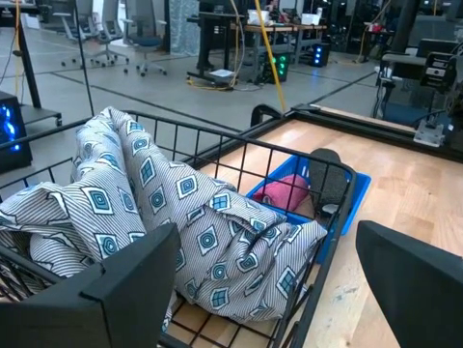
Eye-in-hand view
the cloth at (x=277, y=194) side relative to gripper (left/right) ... right
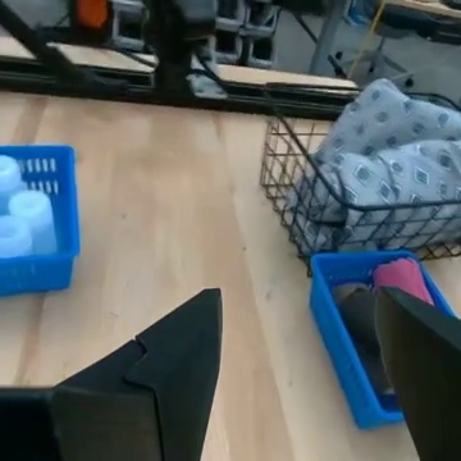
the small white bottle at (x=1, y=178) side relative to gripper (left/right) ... left
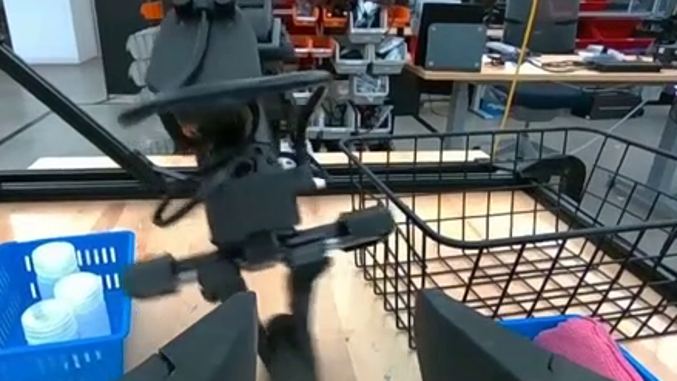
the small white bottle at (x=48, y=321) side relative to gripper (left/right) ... left
